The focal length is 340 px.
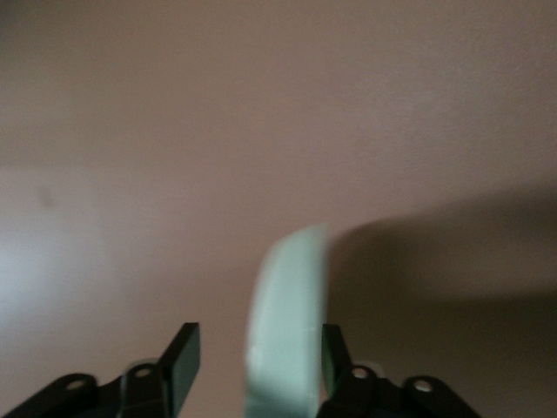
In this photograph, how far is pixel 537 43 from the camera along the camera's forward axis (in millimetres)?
174

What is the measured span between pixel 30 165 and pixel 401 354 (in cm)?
48.0

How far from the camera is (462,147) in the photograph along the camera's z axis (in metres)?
0.20

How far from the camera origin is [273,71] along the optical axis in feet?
0.81

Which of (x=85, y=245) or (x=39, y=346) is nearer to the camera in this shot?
(x=85, y=245)

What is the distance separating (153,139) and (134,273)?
0.480ft

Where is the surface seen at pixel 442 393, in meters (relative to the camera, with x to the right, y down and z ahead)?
(0.049, 0.055, 0.101)

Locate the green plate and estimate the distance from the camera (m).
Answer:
(287, 323), 0.166 m

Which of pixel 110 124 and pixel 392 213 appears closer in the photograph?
pixel 392 213

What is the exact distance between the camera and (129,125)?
33.1 cm

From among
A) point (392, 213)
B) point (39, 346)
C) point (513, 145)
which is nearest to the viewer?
point (513, 145)

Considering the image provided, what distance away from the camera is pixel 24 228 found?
46.4cm

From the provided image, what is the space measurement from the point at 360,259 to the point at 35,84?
0.43 meters

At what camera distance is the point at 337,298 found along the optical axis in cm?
25.2

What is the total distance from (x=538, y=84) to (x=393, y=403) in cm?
17.8

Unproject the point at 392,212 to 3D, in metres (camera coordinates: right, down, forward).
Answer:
(0.073, 0.000, 0.221)

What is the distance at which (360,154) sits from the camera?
225 mm

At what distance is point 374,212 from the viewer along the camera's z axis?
0.23 m
